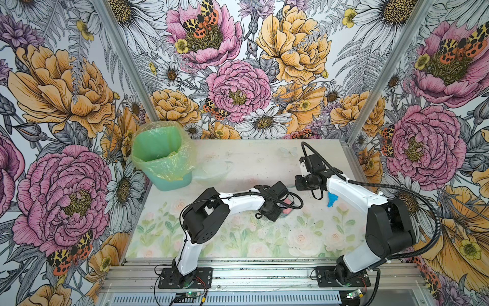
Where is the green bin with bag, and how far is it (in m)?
(165, 151), 1.000 m
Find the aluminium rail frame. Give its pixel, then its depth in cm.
(240, 281), 74.8 cm
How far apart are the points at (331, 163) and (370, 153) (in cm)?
61.1
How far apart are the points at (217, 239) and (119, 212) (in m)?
0.44
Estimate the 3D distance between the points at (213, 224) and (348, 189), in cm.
39.6
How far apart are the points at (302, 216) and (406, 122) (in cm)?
61.1
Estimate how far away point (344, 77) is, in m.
0.96
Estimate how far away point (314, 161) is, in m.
0.73
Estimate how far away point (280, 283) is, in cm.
74.7
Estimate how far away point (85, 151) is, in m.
0.66
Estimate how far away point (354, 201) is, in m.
0.55
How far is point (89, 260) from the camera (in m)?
0.67
